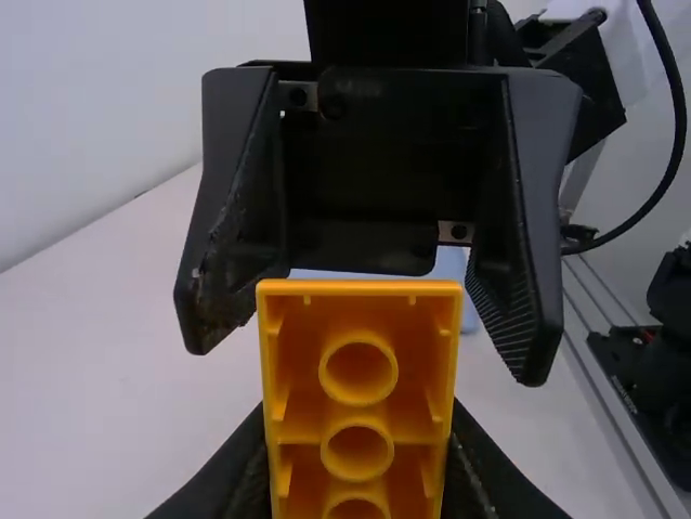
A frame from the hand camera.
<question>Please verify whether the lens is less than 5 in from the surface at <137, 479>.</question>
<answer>No</answer>
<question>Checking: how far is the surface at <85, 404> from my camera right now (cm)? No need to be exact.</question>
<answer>35 cm</answer>
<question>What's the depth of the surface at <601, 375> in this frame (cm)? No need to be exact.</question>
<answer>46 cm</answer>
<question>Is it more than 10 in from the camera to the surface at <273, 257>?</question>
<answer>No</answer>
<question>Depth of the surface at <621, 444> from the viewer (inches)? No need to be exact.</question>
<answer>16 in</answer>
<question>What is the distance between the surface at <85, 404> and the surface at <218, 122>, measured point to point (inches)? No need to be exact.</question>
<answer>13 in</answer>
